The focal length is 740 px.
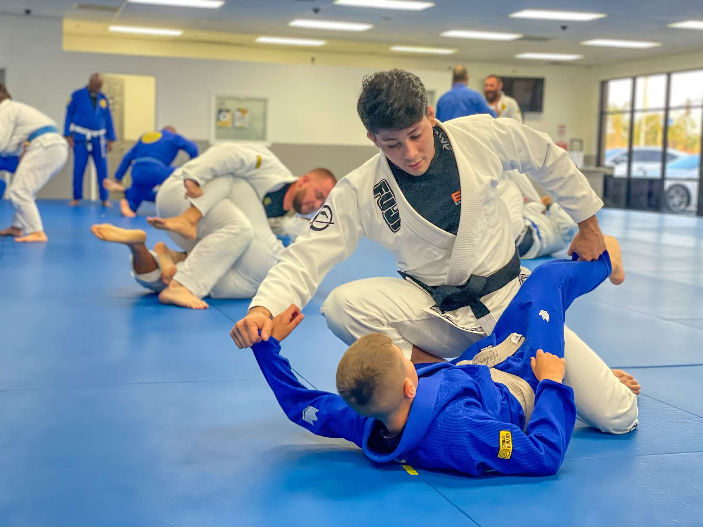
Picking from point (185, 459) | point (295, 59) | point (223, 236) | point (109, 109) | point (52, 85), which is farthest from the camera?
point (295, 59)

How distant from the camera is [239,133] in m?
16.7

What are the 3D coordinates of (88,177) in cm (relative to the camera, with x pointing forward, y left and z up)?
(1566, 561, 184)

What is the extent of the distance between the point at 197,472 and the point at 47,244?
5833 mm

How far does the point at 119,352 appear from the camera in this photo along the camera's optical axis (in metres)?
3.31

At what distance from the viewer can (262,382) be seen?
2912 mm

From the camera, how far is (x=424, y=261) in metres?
2.58

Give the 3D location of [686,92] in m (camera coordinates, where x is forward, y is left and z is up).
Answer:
(17.53, -8.00, 4.09)

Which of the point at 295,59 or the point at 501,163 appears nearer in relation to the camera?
the point at 501,163

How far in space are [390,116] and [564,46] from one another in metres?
16.1

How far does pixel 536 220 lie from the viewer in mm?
6852

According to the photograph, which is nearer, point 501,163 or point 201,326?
point 501,163

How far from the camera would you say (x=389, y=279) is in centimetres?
267

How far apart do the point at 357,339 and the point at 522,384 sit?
1.70 ft

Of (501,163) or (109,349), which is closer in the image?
(501,163)

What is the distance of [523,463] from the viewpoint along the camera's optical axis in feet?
6.47

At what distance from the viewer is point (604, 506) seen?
1830 mm

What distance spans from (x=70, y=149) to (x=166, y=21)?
324cm

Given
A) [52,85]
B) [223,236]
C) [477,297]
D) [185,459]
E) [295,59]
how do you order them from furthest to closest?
[295,59], [52,85], [223,236], [477,297], [185,459]

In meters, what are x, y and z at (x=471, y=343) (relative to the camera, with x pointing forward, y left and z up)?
(2.66, -0.44, -0.29)

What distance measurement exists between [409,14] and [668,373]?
11.6 m

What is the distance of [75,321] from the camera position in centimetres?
395

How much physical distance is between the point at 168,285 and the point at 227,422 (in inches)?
94.0
